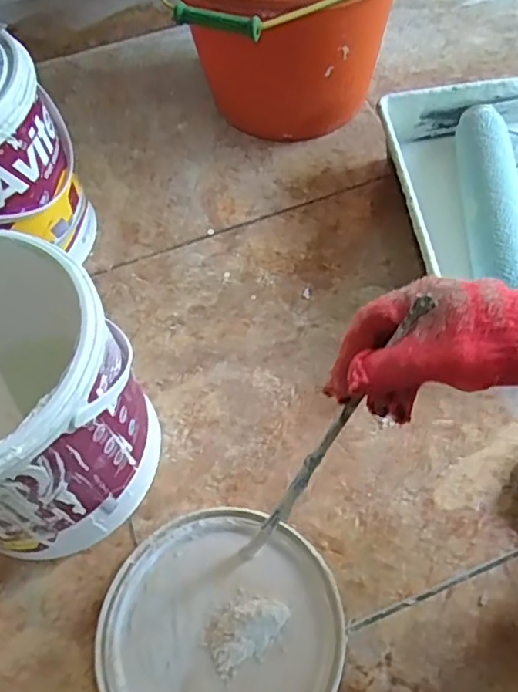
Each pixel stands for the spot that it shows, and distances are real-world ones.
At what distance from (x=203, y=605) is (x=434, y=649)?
0.569 feet

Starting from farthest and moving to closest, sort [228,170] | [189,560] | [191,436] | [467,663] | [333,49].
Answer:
[228,170] > [333,49] > [191,436] > [189,560] > [467,663]

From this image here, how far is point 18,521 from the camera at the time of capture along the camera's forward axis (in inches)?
16.48

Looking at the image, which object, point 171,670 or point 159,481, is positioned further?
point 159,481

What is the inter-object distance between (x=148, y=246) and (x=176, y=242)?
2.9 centimetres

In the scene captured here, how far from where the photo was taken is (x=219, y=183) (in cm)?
69.1

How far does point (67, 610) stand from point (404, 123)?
57.5 cm

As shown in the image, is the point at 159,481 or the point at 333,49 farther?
the point at 333,49

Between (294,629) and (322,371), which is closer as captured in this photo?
(294,629)

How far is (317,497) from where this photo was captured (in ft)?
1.661

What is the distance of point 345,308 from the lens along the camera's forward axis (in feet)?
1.968

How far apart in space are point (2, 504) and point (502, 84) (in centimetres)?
61.3

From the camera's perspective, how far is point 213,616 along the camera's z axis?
464 millimetres

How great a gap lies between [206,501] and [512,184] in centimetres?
41.2

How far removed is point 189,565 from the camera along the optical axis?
1.599 ft

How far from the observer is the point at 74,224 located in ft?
2.011

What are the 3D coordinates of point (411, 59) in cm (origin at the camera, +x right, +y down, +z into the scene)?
(19.4, -36.4, 77.1)

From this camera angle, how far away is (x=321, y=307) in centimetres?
60.1

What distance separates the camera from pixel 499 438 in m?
0.522

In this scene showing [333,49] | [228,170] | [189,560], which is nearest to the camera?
[189,560]

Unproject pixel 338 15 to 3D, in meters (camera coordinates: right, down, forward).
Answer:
(0.072, -0.299, 0.550)

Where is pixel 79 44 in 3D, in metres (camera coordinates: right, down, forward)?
(-0.239, -0.403, 0.826)

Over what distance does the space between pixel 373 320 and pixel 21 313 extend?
0.271m
